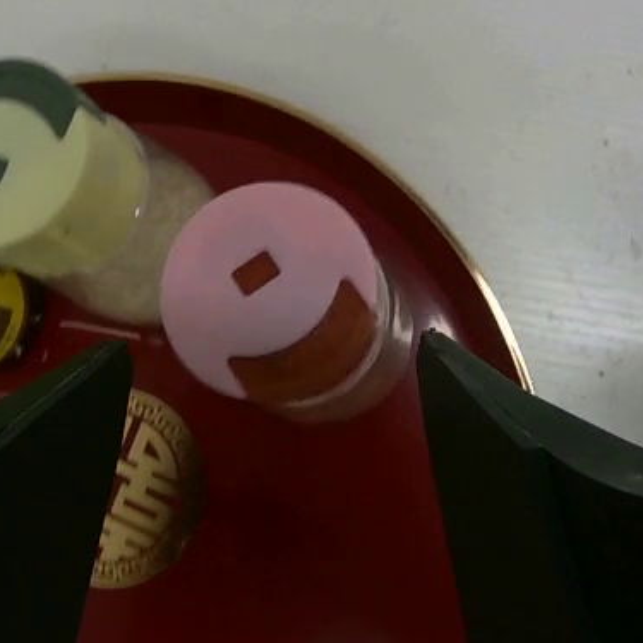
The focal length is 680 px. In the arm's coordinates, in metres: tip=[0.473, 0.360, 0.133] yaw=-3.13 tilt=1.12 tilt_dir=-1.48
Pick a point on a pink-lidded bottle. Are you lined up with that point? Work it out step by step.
Pink-lidded bottle: pixel (285, 318)
Spot straight below the gripper: (271, 352)
Offset right in the picture ≈ 0.005 m
Offset up in the picture ≈ 0.006 m
Picture right, in the arm's axes = (cos(yaw), sin(yaw)) = (cos(-3.13), sin(-3.13)) = (-1.000, -0.012)
Picture up, in the arm's axes = (-sin(yaw), cos(yaw)) = (0.012, -1.000)
Move = offset right · picture right + offset up · picture up = 0.005 · (-1.000, -0.012) + 0.006 · (0.012, -1.000) = (-0.005, -0.006) m
New position = tip + move = (0.473, 0.360) + (-0.005, -0.006) = (0.468, 0.354) m
Length of the move = √((-0.005)² + (-0.006)²) = 0.008 m
Lined up (within 0.02 m)? 0.008 < 0.02, so yes
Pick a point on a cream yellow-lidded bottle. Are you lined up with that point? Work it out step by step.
Cream yellow-lidded bottle: pixel (26, 177)
Spot straight below the gripper: (271, 352)
Offset right in the picture ≈ -0.055 m
Offset up in the picture ≈ 0.040 m
Picture right, in the arm's axes = (cos(yaw), sin(yaw)) = (cos(-3.13), sin(-3.13)) = (-1.000, -0.012)
Picture up, in the arm's axes = (-sin(yaw), cos(yaw)) = (0.012, -1.000)
Move = offset right · picture right + offset up · picture up = -0.055 · (-1.000, -0.012) + 0.040 · (0.012, -1.000) = (0.055, -0.039) m
New position = tip + move = (0.473, 0.360) + (0.055, -0.039) = (0.528, 0.321) m
Length of the move = √(0.055² + (-0.039)²) = 0.067 m
Lined up (within 0.02 m)? 0.067 ≥ 0.02, so no
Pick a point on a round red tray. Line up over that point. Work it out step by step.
Round red tray: pixel (297, 554)
Spot straight below the gripper: (271, 352)
Offset right in the picture ≈ -0.012 m (measured in the arm's xy plane; from this camera angle, the point appears right of the landing spot)
Offset up in the picture ≈ -0.059 m
Picture right, in the arm's axes = (cos(yaw), sin(yaw)) = (cos(-3.13), sin(-3.13)) = (-1.000, -0.012)
Picture up, in the arm's axes = (-sin(yaw), cos(yaw)) = (0.012, -1.000)
Move = offset right · picture right + offset up · picture up = -0.012 · (-1.000, -0.012) + (-0.059) · (0.012, -1.000) = (0.011, 0.059) m
New position = tip + move = (0.473, 0.360) + (0.011, 0.059) = (0.484, 0.419) m
Length of the move = √(0.011² + 0.059²) = 0.060 m
Lined up before the move (within 0.02 m)? 0.060 ≥ 0.02, so no
